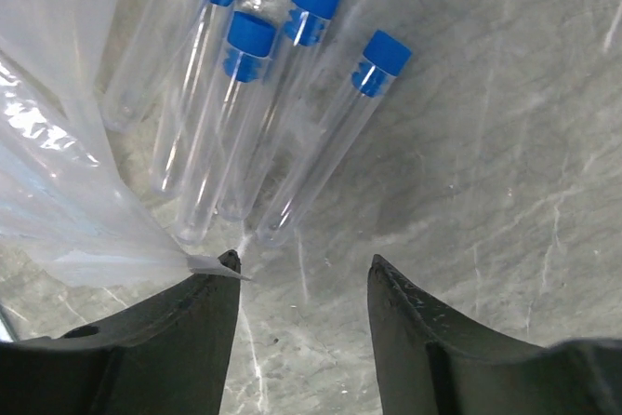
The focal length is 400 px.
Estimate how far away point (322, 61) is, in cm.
12.6
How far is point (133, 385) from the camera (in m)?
0.063
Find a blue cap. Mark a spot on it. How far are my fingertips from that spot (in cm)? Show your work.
Where the fingertips would meet: at (304, 260), depth ≈ 14.9 cm
Blue cap: at (386, 52), depth ≈ 11.5 cm
Ahead = object depth − fingertip depth = 11.5 − 14.9 = -3.4 cm
Right of the fingertips ≈ 2.5 cm
Down from the fingertips ≈ -6.3 cm
Total distance = √(ahead² + right² + down²) = √((-3.4)² + 2.5² + (-6.3)²) = 7.6 cm
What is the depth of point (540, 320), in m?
0.188
